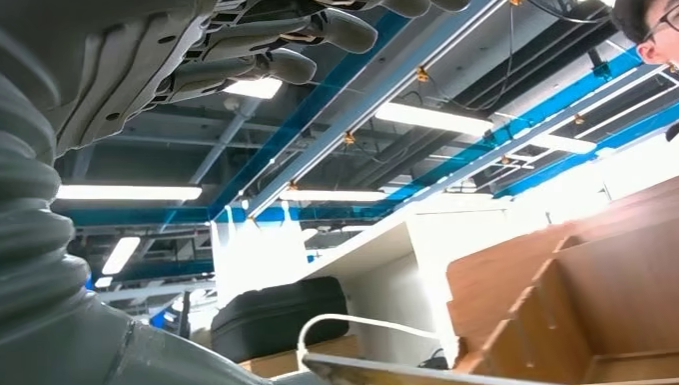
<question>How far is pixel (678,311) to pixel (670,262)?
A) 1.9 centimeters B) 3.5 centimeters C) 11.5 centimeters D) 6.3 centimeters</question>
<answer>A) 1.9 centimeters</answer>
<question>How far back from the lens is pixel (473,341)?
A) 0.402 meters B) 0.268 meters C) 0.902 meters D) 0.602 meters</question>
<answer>B) 0.268 meters</answer>
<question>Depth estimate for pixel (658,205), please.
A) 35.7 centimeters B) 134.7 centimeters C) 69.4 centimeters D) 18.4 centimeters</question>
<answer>D) 18.4 centimeters</answer>
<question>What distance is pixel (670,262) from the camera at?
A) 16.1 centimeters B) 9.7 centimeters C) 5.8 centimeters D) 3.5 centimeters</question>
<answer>A) 16.1 centimeters</answer>
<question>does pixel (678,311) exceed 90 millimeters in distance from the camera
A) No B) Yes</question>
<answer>B) Yes</answer>
